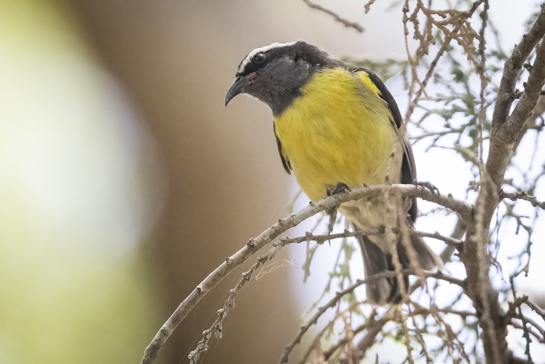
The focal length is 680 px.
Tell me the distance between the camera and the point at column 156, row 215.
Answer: Approximately 0.234 m.
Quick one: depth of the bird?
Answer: Approximately 0.226 m.
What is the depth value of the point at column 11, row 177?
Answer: Approximately 0.242 m.
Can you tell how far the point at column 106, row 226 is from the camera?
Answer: Approximately 0.240 m.
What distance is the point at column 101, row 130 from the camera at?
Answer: Approximately 0.251 m.
